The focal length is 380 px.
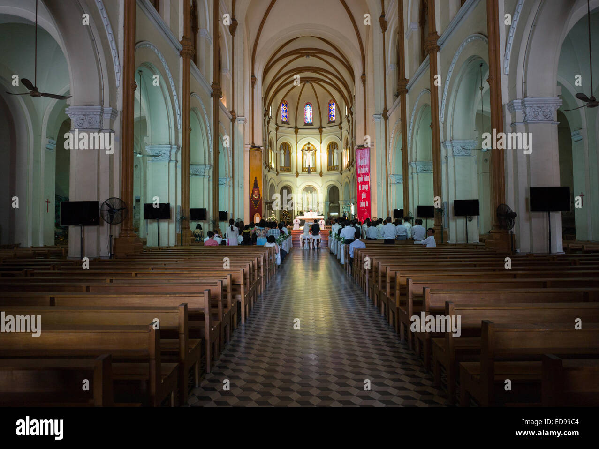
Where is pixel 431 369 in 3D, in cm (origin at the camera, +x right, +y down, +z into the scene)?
(125, 137, 363)

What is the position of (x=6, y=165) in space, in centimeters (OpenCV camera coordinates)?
(-913, -183, 1190)

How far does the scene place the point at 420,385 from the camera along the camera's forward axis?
3265 mm

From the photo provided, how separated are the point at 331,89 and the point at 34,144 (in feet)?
101

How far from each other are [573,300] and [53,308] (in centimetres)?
402

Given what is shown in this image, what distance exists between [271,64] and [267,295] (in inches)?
1029

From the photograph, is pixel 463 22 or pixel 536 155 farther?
pixel 463 22

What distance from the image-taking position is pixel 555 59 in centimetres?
741

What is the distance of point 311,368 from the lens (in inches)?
144

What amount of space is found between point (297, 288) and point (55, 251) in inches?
234

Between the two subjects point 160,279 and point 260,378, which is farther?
point 160,279

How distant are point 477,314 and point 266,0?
25.5m

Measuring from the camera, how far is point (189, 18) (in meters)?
12.1

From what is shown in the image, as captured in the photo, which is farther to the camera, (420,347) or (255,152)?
(255,152)

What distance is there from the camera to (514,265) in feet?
17.7

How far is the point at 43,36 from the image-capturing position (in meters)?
11.3

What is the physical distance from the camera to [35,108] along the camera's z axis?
40.6ft

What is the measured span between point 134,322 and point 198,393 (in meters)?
0.93

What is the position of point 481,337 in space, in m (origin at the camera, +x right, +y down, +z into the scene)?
(1.01, 0.63, 2.12)

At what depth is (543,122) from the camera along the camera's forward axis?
24.5 feet

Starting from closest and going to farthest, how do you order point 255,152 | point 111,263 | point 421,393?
point 421,393 < point 111,263 < point 255,152

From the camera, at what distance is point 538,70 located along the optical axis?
7.39m

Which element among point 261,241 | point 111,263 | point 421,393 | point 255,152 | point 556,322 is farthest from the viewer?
point 255,152
